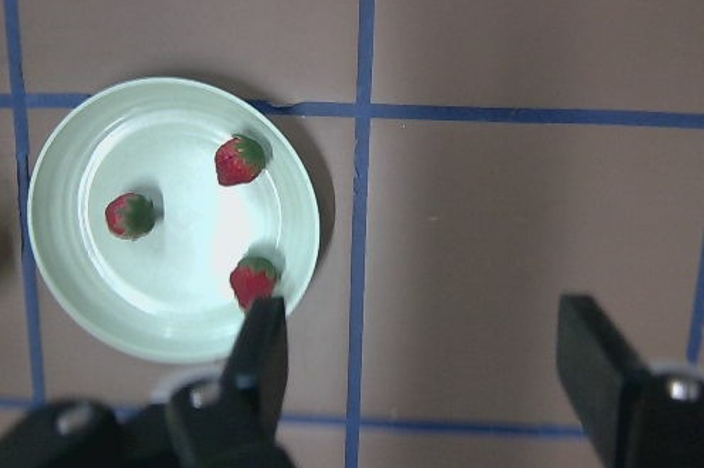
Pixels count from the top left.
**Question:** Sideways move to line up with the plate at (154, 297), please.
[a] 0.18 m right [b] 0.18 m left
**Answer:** b

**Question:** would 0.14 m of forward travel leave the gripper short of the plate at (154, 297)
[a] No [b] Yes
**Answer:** b

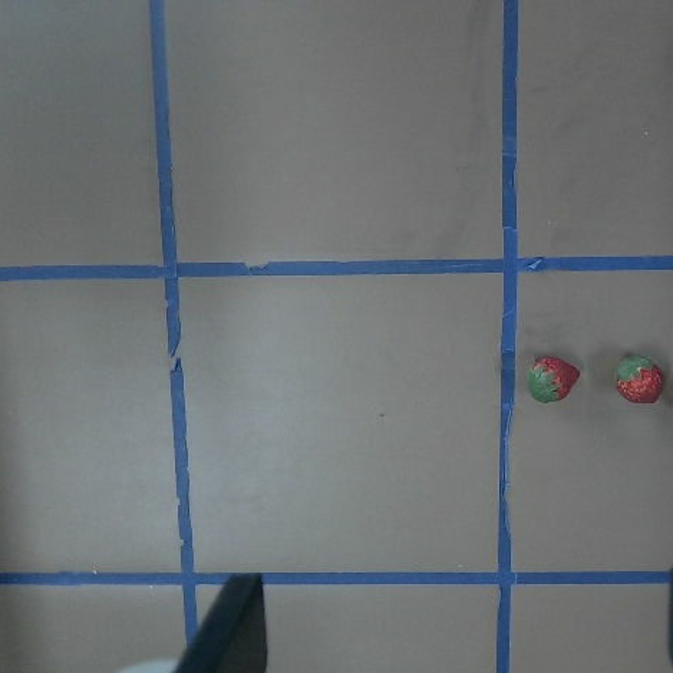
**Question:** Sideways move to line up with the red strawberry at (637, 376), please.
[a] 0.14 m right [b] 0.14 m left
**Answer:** a

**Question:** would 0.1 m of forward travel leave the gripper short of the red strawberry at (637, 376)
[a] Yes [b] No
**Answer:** a

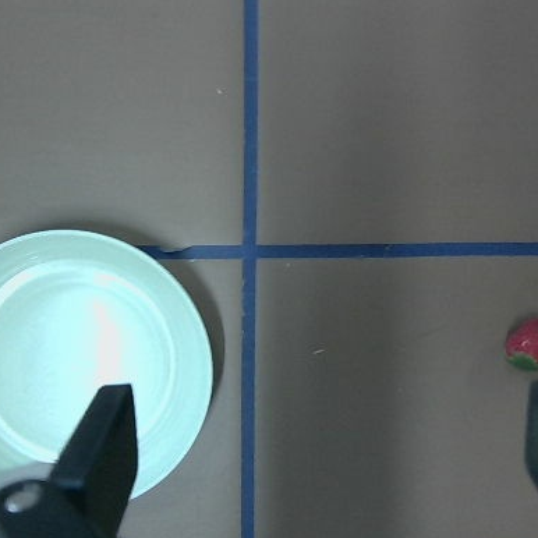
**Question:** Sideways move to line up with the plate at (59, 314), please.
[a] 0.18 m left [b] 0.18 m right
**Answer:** a

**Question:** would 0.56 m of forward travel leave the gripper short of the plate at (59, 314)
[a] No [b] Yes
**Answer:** a

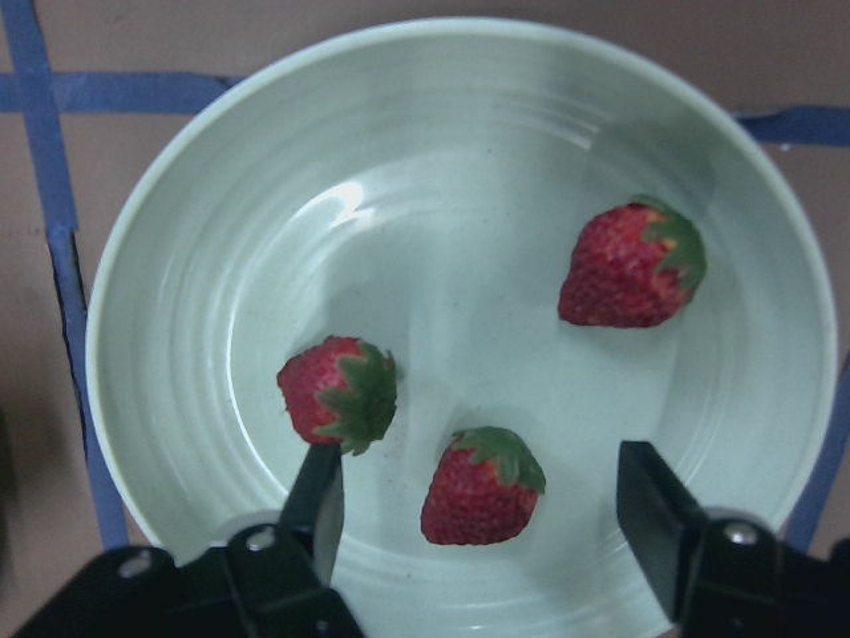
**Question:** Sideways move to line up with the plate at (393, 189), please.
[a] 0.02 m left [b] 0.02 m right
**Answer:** a

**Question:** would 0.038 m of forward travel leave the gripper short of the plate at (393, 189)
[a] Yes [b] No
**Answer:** b

